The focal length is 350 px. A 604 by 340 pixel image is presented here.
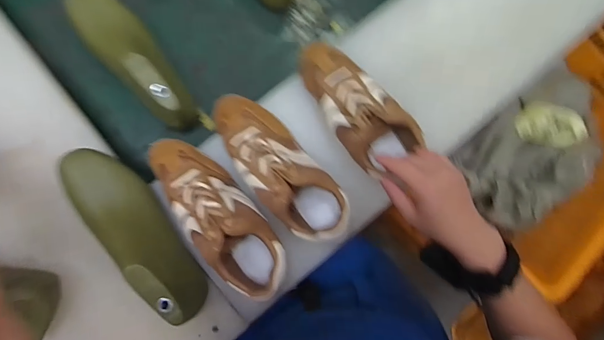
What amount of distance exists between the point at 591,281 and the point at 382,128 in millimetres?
1101

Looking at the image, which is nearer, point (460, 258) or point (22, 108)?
point (460, 258)

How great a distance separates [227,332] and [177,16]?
512 mm

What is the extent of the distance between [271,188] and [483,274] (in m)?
0.255

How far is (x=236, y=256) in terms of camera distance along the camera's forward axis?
490mm

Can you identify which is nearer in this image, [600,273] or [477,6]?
[477,6]

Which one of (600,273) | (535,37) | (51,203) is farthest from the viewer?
(600,273)

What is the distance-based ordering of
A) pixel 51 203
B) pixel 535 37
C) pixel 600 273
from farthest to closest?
pixel 600 273 > pixel 535 37 > pixel 51 203

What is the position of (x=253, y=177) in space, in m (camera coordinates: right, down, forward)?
(-0.063, 0.010, 0.457)

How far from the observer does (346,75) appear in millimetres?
495

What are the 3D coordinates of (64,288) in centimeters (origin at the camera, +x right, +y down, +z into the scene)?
(-32.9, 16.4, 48.0)

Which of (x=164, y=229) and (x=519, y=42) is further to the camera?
(x=519, y=42)

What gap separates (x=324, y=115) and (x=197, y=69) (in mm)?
248

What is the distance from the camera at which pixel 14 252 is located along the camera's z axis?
0.455m

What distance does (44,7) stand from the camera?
0.566 meters

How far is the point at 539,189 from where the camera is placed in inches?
30.44

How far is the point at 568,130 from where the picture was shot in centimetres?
85.0

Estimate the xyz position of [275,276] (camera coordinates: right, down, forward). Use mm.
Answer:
(-33, 133, 433)

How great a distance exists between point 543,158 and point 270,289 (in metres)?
0.713

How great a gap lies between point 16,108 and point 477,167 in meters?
0.846

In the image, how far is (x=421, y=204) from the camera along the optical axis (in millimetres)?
360

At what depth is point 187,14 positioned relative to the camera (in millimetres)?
589

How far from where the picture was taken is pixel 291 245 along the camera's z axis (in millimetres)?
503
